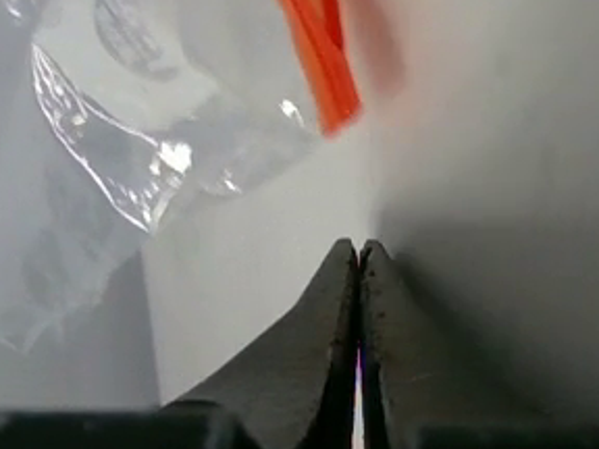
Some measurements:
Estimate how far point 369,339 lies from point 523,131 in the physical scene. Reply in plain English.
The straight-line distance between point 523,131 and point 369,339 is 3.7 cm.
Would you say point 585,366 is behind point 206,308, depth-wise, from the camera's view?
No.
Give the depth of point 562,242 relative to the camera. Reply in plain English.
Point 562,242 lies at roughly 10.2 cm from the camera.
Quick one: point 365,289 nearer the lens than point 523,131?
No.
Judging from the image, how far is point 444,94 from point 206,308? Reply in plain English.
The actual distance between point 444,94 and point 206,308 is close to 21.5 cm.
What depth does the camera see point 444,94 at? Reply in plain English.
The depth of point 444,94 is 12.5 cm.
